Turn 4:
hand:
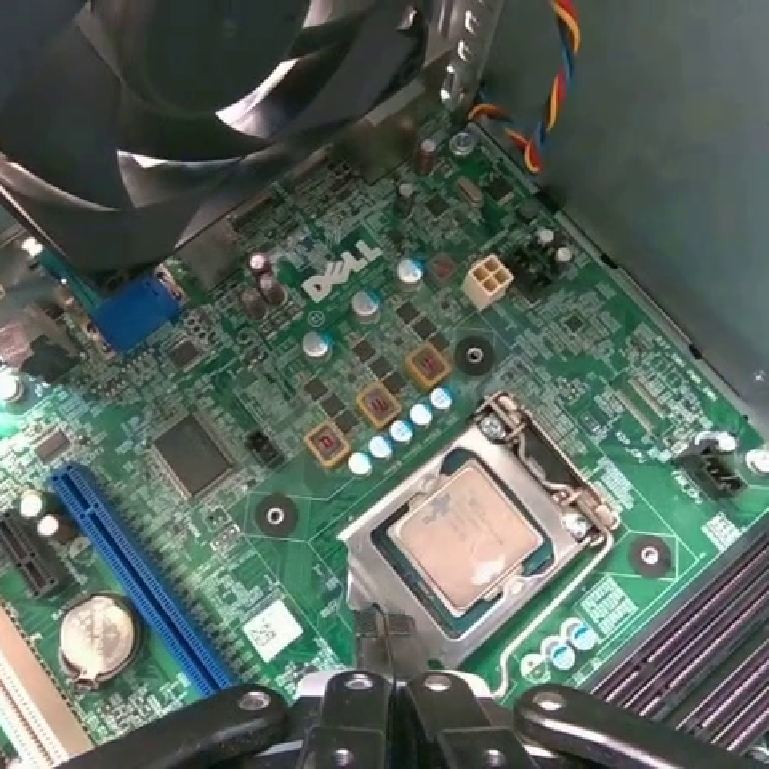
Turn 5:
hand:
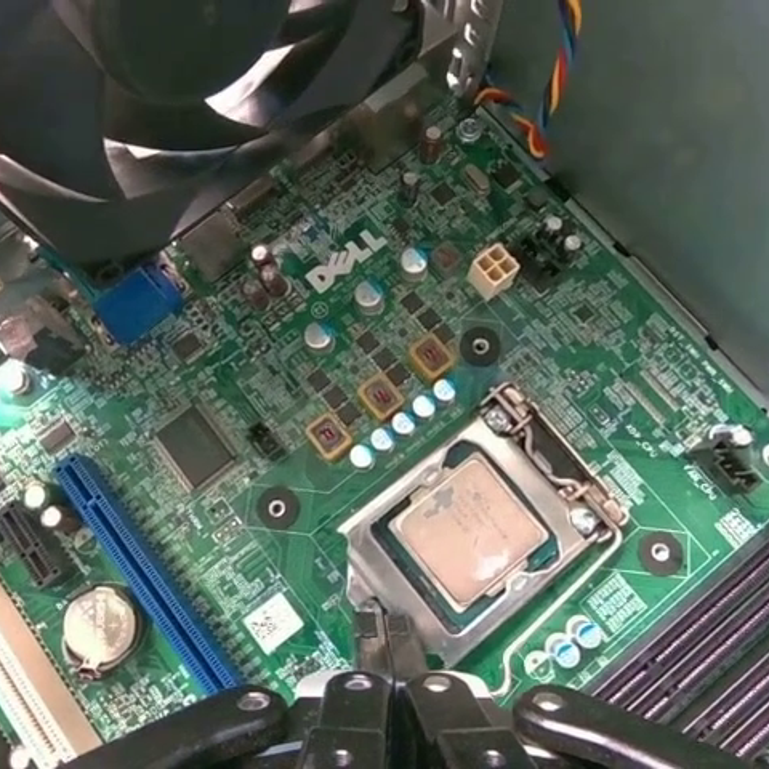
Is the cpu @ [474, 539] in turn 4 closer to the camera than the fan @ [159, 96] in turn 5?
No.
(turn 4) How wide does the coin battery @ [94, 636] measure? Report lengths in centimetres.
2.4 cm.
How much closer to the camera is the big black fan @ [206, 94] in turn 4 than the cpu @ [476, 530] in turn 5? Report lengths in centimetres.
5.9 cm.
